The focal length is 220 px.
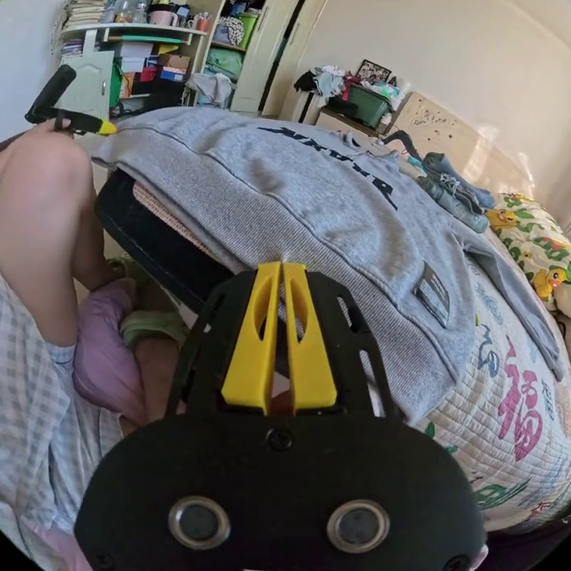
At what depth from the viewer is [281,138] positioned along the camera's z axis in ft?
1.408

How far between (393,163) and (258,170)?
65.6 centimetres

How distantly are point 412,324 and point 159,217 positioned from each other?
29.2 centimetres

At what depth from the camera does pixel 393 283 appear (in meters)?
0.213

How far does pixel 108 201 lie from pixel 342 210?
1.051ft

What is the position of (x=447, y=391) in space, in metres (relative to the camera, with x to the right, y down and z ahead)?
(0.170, 0.116, 0.183)

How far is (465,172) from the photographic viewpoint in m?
1.721

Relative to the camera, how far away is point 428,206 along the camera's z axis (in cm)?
51.5

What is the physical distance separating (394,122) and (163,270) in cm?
282.6

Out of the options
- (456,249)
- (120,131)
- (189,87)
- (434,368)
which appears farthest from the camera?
(189,87)

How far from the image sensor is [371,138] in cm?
149.0

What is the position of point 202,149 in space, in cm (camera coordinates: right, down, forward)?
(-11.1, -17.9, 24.4)

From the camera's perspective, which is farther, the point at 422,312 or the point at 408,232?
the point at 408,232

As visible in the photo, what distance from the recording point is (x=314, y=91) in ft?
5.742

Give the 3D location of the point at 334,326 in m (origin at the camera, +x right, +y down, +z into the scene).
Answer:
(0.019, 0.016, 0.082)

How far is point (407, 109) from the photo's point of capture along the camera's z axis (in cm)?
175.3

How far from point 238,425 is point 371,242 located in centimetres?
25.2

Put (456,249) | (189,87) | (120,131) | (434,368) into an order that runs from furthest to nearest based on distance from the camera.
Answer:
(189,87)
(456,249)
(120,131)
(434,368)

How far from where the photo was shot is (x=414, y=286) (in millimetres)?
228

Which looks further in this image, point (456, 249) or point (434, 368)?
point (456, 249)

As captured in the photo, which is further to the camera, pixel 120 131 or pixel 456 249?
pixel 456 249

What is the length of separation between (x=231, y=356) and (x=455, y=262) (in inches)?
18.35

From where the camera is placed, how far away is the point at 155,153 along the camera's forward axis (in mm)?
230
